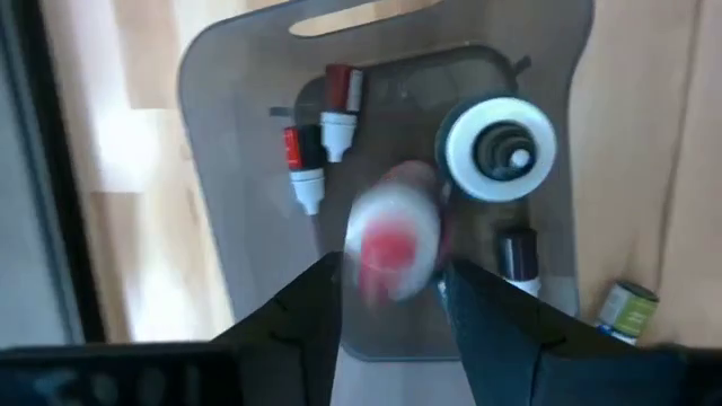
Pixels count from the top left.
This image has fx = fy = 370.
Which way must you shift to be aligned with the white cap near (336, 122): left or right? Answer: Left.
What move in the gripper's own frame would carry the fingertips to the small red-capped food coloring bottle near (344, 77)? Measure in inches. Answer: Left 0.8 inches, up 2.1 inches, forward 3.7 inches.
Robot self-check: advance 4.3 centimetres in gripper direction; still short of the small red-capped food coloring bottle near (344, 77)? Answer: Yes.
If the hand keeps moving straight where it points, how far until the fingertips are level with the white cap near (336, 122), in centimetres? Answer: 9.1 centimetres.
